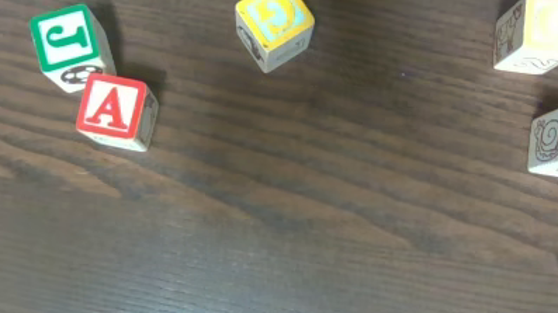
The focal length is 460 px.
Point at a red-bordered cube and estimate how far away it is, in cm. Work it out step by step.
Pixel: (117, 112)
Opposite edges: (82, 103), (154, 121)
Size in pixels = √((154 - 82)² + (121 - 103)²) = 74 px
Real size ≈ 3.6 cm
Depth = focal length · real size / size in pixels = 460 · 3.6 / 74 = 22.4 cm
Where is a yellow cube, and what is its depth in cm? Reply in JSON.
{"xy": [541, 25], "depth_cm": 22.7}
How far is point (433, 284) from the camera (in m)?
0.25
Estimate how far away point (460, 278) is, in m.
0.25
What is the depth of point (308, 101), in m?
0.25
